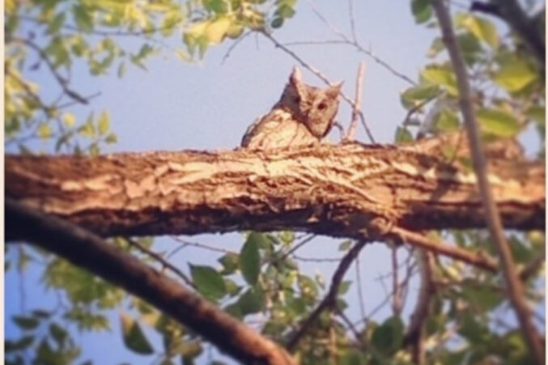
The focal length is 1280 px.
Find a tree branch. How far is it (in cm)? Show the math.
Location: (280, 192)
Endpoints: (9, 188), (543, 196)
Apparent size = √((543 − 9)² + (196 − 188)²) = 534 px
True size ≈ 69.6 cm
Distance = focal length × true size / apparent size = 1280 × 69.6 / 534 = 166.8 cm
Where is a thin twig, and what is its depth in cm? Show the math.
Location: (320, 78)
Endpoints: (260, 31), (375, 142)
Apparent size = √((375 − 260)² + (142 − 31)²) = 160 px
True size ≈ 24.8 cm
Distance = focal length × true size / apparent size = 1280 × 24.8 / 160 = 198.4 cm
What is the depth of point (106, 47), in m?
1.77
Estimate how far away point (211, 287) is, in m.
1.76
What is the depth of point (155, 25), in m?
1.93
